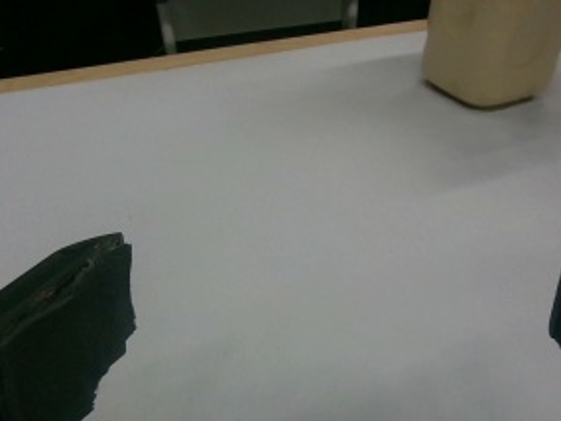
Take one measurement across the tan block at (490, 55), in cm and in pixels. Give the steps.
True span ≈ 9.6 cm
Edges: (424, 55), (558, 55)
Span in the image = 558 - 424 = 134 px
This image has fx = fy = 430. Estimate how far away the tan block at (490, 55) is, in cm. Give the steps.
Distance from the camera = focal length × true span / span in the image = 430 × 9.6 / 134 = 30.8 cm
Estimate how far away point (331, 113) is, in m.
0.324
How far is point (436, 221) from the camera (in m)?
0.229
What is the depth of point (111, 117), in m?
0.321
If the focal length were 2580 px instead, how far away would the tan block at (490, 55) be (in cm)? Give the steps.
Distance from the camera = focal length × true span / span in the image = 2580 × 9.6 / 134 = 184.8 cm
